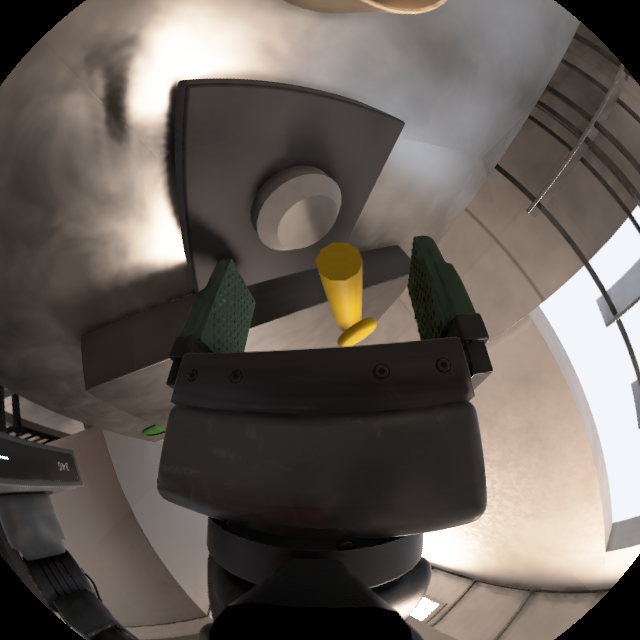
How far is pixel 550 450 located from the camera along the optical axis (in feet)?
2.151

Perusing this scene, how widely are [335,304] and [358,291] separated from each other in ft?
0.056

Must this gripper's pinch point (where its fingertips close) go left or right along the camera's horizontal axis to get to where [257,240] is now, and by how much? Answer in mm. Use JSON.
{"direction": "left", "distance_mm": 39}

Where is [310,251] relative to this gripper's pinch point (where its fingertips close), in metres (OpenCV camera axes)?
(-0.009, -0.024, 0.042)

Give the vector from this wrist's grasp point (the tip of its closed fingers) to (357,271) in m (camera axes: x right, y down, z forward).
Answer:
(0.015, 0.005, -0.023)

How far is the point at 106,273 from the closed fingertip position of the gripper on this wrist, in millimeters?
167

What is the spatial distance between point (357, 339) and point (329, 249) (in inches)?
3.76

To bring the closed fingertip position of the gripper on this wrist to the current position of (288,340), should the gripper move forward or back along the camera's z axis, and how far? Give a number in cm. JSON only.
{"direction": "forward", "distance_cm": 15.8}

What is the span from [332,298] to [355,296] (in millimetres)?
13

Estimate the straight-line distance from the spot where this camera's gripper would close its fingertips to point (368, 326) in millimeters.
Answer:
65

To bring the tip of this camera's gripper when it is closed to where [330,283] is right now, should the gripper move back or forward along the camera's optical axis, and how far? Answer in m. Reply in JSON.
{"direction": "back", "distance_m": 0.019}

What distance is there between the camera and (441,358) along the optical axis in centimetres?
6.1

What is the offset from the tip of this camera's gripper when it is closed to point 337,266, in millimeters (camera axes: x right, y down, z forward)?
(6, 2, -21)

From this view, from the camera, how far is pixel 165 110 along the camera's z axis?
73 millimetres

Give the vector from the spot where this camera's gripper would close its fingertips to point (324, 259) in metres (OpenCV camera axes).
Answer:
(0.000, -0.002, -0.018)

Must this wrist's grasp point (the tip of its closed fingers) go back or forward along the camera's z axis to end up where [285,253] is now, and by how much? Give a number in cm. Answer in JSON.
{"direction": "forward", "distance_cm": 2.9}

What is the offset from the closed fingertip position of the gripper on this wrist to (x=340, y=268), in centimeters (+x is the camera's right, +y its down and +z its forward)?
(0.7, 0.3, -2.1)

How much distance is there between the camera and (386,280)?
301 millimetres

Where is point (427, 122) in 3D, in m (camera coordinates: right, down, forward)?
(0.107, -0.196, 0.163)

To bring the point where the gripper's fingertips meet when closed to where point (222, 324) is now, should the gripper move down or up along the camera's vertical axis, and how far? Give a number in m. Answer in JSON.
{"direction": "down", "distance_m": 0.029}
